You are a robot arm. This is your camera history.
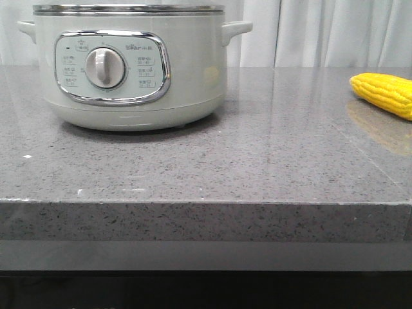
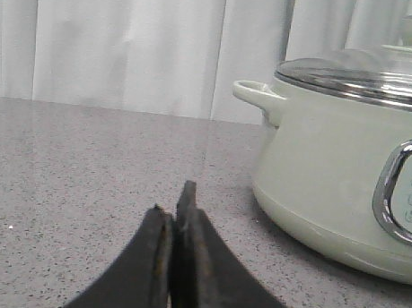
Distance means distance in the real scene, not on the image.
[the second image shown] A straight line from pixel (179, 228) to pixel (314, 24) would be 69.6cm long.
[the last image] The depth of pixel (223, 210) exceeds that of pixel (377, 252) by 11.4cm.
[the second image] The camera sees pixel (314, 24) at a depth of 75.1cm.
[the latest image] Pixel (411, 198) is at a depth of 29.2cm.
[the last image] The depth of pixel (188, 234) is 11.0cm.
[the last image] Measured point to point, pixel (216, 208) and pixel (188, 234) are 32.1cm apart.
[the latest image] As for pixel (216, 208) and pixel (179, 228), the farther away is pixel (216, 208).
